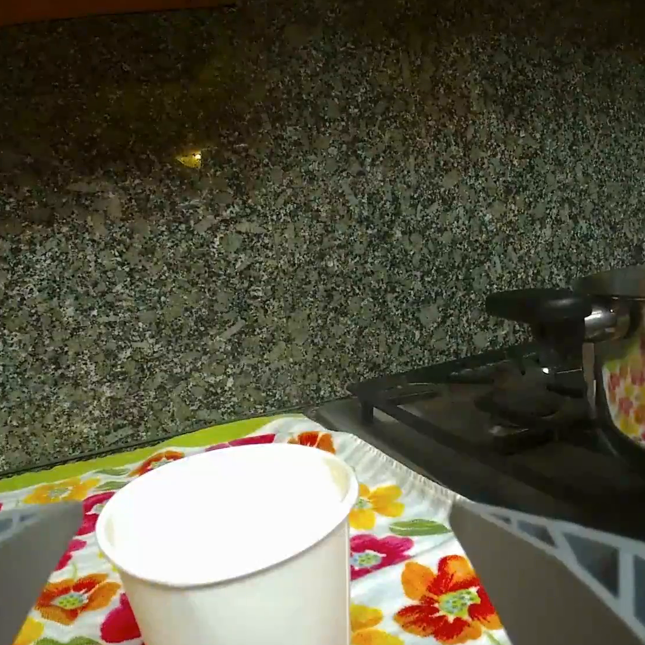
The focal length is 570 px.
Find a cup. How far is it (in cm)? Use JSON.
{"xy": [236, 626], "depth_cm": 14.7}
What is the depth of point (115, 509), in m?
0.183
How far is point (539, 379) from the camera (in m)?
0.558
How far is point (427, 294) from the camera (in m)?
0.696
